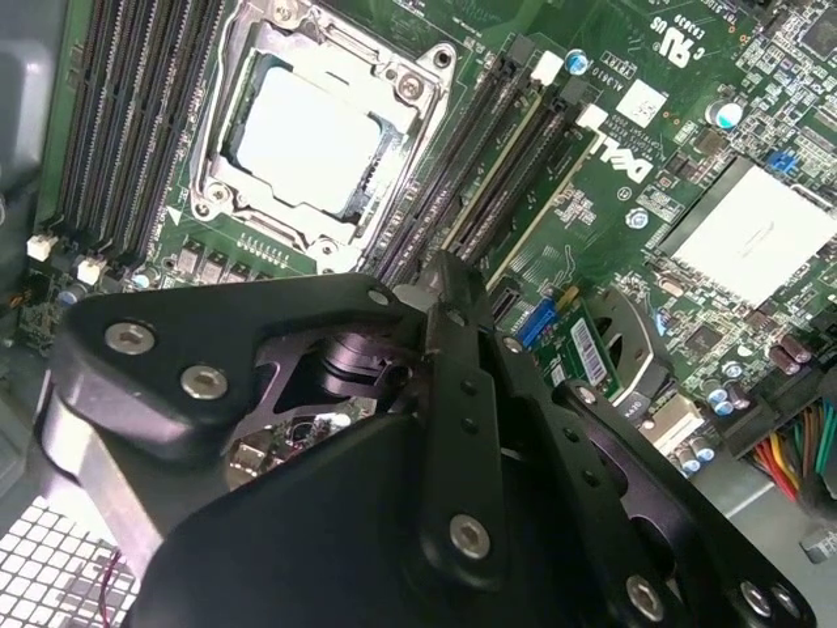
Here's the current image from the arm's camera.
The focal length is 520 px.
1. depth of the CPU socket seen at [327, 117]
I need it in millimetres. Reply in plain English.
In camera coordinates, the CPU socket seen at [327, 117] has a depth of 179 mm.
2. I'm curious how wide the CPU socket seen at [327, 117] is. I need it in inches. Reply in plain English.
From the image, the width of the CPU socket seen at [327, 117] is estimated at 2.9 in.
